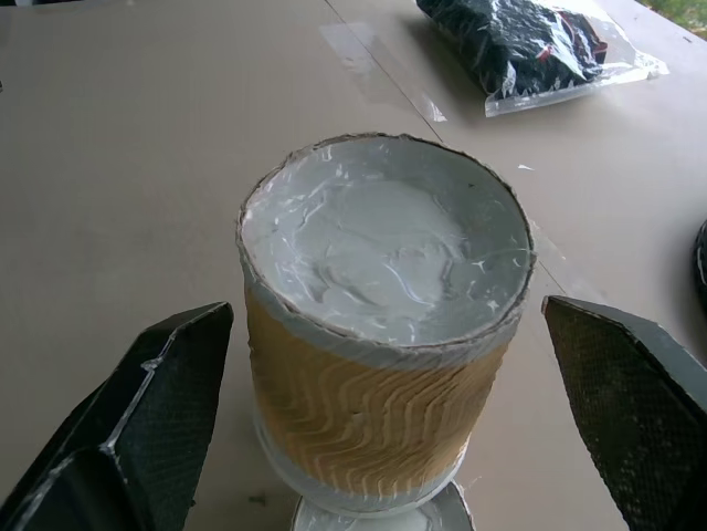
**Question:** Which object, pixel (554, 105) or pixel (676, 305), has more distance to the camera?
**Answer:** Pixel (554, 105).

**Question:** Find the distance between pixel (179, 324) and the camera. Answer in metres.
**Answer:** Approximately 0.076 m.

**Question:** How far is pixel (287, 214) from me, looking through this camera (metres)?
**Answer:** Approximately 0.092 m.

**Question:** Say the depth of pixel (270, 245). Answer in metres.
**Answer:** Approximately 0.086 m.

**Question:** What's the straight distance from pixel (287, 214) over to pixel (260, 270) (metres)?
**Answer:** Approximately 0.016 m.

